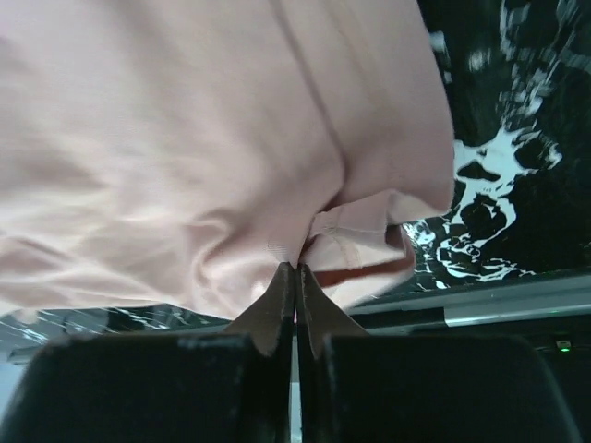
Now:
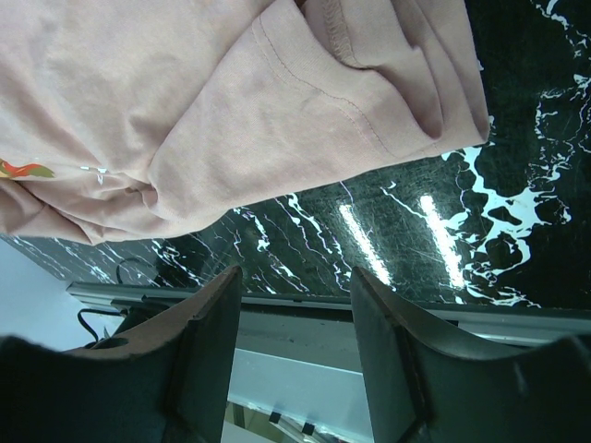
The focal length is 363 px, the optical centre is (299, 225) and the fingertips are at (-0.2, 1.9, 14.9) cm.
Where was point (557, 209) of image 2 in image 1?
[542, 150]
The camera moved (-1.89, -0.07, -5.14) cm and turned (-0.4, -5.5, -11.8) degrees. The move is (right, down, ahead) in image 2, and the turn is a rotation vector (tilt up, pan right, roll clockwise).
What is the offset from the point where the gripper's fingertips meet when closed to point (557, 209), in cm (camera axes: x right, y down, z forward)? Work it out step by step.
In image 1: (542, 150)
Lens distortion: small
Without the rotation = (542, 150) rotated by (0.4, 5.5, 11.8) degrees = (608, 201)
Shift in x = 608 − 557 = 51 px
Pixels from centre = 608 − 299 = 309 px
Depth = (focal length × move right − pixels from centre × move ahead) ÷ shift = (363 × (-1.89) − 309 × (-5.14)) ÷ 51 = (-686.07 − (-1588.26)) ÷ 51 = 902.19 ÷ 51 = 17.7 cm
Right of the camera ≈ 12.8 cm
Down from the camera ≈ -0.8 cm
Offset = (right, down, depth) − fingertips = (12.8, -0.8, 17.7) − (-0.2, 1.9, 14.9) = (13.0, -2.7, 2.8) cm
If I closed now, would that point be between the fingertips? no
